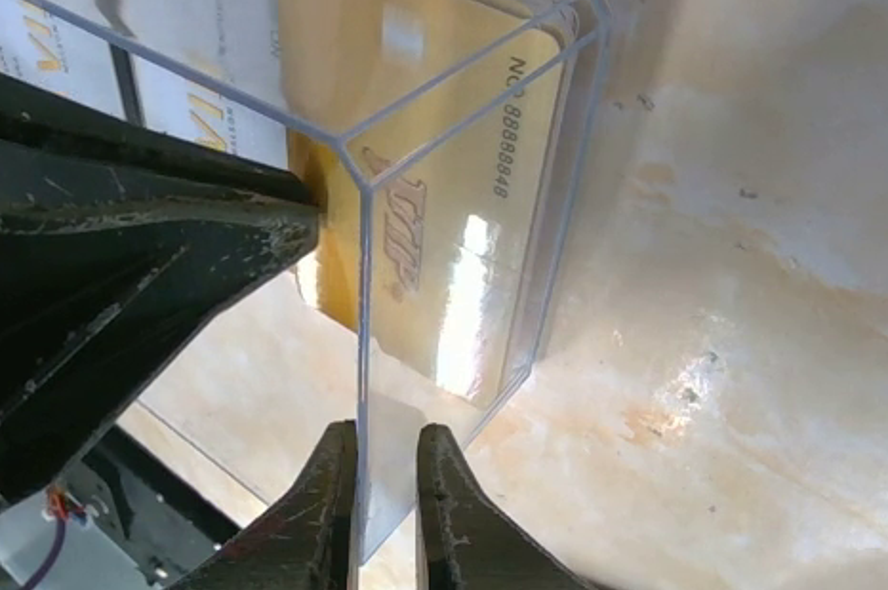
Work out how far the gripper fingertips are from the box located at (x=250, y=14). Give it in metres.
0.089 metres
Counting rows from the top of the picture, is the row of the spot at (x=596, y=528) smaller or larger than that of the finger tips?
larger
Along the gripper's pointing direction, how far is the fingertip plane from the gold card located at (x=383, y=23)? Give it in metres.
0.048 metres
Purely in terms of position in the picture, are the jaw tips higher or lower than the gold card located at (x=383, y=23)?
lower
